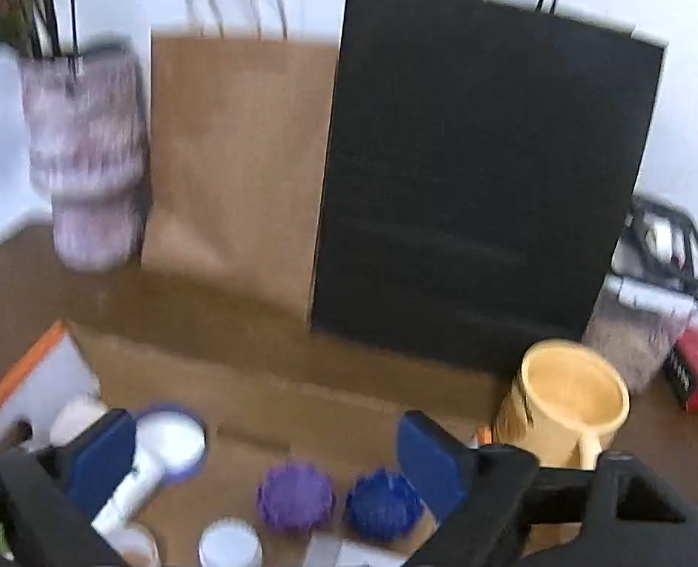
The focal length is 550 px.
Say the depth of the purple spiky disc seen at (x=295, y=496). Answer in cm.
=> 36 centimetres.
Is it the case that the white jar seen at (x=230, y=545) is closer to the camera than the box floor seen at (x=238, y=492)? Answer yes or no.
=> yes
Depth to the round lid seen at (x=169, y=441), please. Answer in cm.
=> Approximately 39 centimetres.
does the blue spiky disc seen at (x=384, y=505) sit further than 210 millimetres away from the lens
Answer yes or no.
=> yes
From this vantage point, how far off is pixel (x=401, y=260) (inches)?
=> About 19 inches.
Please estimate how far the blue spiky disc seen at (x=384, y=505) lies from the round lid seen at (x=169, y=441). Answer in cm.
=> That's roughly 17 centimetres.
